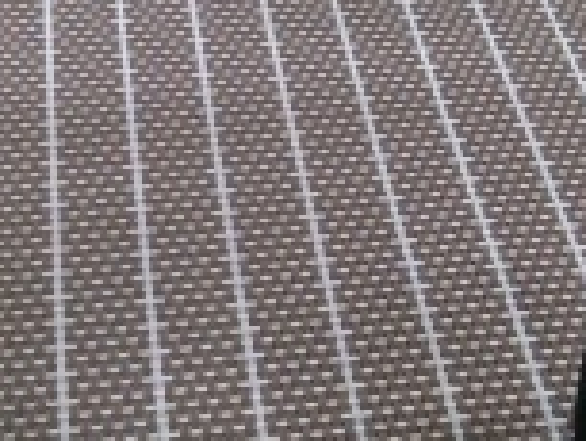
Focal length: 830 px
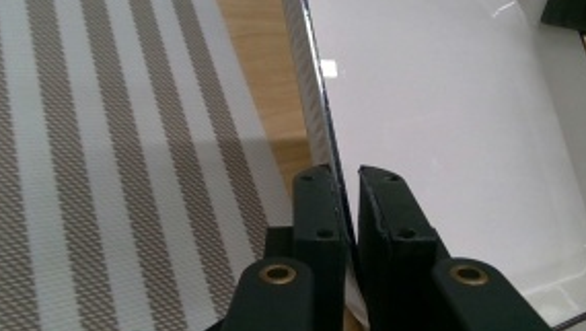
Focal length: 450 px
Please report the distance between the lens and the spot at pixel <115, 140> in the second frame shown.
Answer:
Estimated at 18.8 cm.
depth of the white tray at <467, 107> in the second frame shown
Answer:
The camera is 19.3 cm from the white tray at <467, 107> in the second frame shown.
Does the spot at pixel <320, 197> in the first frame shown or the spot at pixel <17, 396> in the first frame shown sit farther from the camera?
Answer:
The spot at pixel <320, 197> in the first frame shown is further.
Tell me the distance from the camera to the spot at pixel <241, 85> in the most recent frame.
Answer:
It's roughly 23.4 cm from the lens.
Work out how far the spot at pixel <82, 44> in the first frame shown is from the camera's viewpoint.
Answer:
Depth: 14.1 cm.
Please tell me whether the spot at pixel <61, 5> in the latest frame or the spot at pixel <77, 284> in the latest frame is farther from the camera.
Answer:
The spot at pixel <61, 5> in the latest frame is more distant.
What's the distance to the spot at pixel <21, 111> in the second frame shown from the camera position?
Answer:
17.8 cm from the camera.
